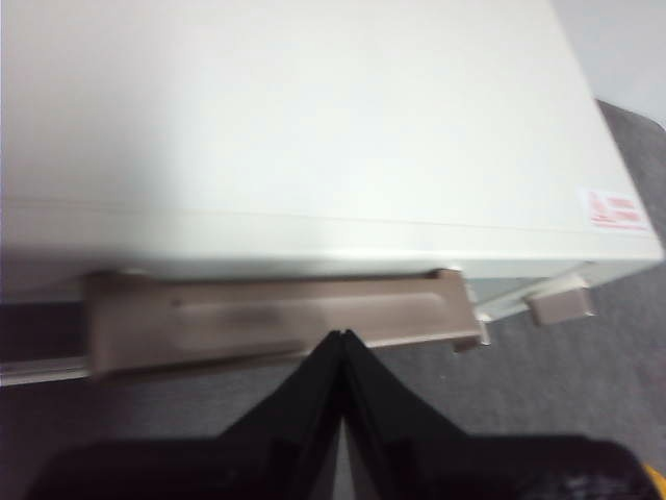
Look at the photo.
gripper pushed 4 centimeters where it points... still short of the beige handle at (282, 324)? Nope.
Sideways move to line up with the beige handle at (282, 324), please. 1.8 centimeters to the left, more or less.
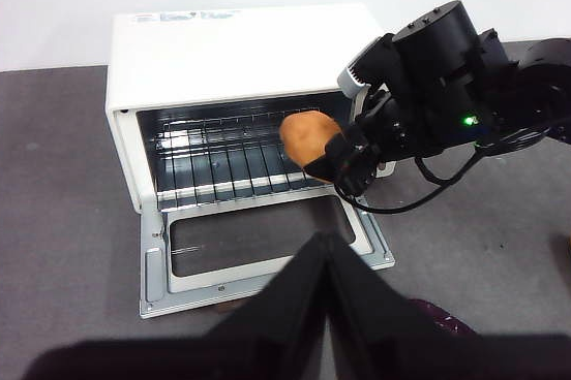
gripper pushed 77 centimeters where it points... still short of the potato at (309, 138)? Nope.
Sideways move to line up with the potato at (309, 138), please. 1.8 centimeters to the left, more or less.
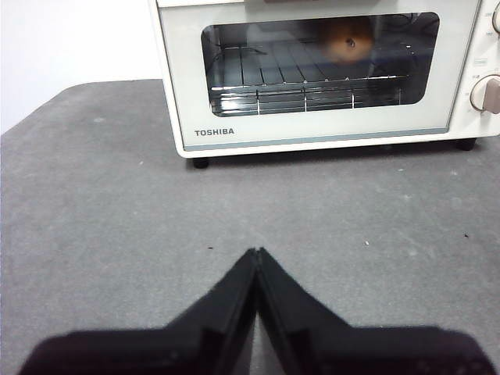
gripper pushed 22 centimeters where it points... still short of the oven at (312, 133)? Yep.
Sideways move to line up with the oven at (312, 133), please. 6.1 centimeters to the right, more or less.
